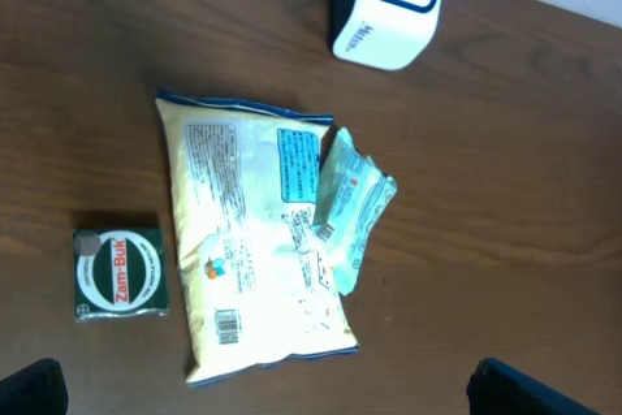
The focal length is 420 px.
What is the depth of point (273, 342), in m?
0.307
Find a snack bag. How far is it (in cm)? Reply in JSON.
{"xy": [267, 318], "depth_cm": 30.5}
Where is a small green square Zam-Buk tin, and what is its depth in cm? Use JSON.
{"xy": [120, 254], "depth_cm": 29.4}
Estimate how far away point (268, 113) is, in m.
0.317
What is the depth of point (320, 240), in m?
0.315
